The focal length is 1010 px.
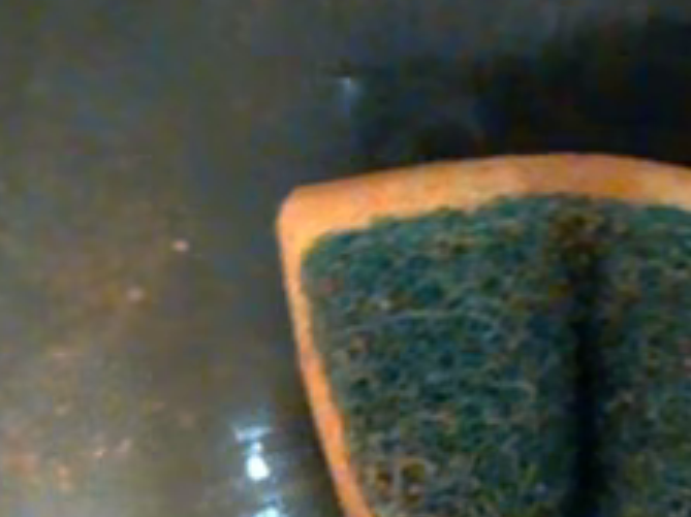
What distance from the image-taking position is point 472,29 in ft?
0.322

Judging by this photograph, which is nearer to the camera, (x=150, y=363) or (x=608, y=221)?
(x=608, y=221)

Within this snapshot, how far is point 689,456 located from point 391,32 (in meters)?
0.050

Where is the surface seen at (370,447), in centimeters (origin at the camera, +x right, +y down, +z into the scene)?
(0.2, 1.5, 8.1)

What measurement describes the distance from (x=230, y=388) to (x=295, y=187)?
0.86 inches

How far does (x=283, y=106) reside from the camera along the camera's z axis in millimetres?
104

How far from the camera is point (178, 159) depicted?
10.8 centimetres

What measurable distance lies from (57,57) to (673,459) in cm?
7.4

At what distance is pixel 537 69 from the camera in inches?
3.80

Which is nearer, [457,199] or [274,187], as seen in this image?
[457,199]

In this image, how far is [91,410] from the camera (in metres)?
0.113

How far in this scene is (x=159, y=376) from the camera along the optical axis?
0.110m

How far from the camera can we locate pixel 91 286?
11.1cm

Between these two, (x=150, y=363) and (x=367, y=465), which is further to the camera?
(x=150, y=363)

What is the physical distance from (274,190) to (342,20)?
18 mm

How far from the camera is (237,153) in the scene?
0.106 meters

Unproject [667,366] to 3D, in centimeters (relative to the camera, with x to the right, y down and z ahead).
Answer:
(2.6, 0.9, 7.8)

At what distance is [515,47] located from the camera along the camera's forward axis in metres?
0.097

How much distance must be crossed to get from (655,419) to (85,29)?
2.73 inches

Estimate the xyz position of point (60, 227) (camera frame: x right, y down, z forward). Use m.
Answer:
(-0.028, -0.003, 0.112)
